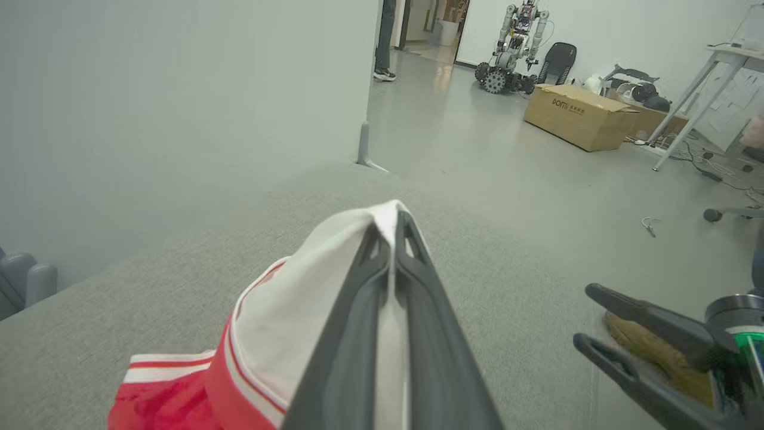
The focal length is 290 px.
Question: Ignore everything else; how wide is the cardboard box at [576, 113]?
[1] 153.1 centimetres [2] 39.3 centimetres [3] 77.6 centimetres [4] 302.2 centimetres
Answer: 2

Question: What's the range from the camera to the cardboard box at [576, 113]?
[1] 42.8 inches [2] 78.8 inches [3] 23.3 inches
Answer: 2

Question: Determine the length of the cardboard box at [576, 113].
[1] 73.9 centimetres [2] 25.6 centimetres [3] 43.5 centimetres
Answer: 1

